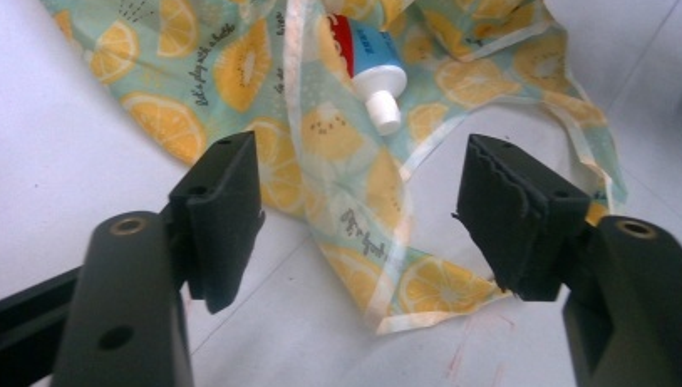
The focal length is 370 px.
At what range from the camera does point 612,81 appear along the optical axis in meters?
0.29

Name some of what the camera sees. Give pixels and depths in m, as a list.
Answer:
- tube [371,69]: 0.185 m

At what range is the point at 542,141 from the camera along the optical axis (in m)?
0.24

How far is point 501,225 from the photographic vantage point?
0.09m

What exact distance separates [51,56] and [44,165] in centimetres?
6.3

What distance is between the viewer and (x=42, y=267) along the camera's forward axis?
150 millimetres

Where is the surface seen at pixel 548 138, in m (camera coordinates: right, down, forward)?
(0.141, -0.038, 0.247)

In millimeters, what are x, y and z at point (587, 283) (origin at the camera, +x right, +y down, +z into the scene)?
(49, 18, 72)

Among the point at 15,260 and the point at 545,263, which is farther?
the point at 15,260

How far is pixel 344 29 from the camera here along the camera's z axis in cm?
18.2

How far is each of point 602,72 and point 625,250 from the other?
296 millimetres

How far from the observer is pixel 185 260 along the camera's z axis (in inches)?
3.09

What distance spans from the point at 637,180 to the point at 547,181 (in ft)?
0.76

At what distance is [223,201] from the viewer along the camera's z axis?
8.0 cm

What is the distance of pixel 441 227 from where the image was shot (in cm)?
20.2

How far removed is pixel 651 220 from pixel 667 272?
23.6 cm

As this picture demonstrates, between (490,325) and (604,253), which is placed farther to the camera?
(490,325)

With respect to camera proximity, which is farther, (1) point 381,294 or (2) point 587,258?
(1) point 381,294
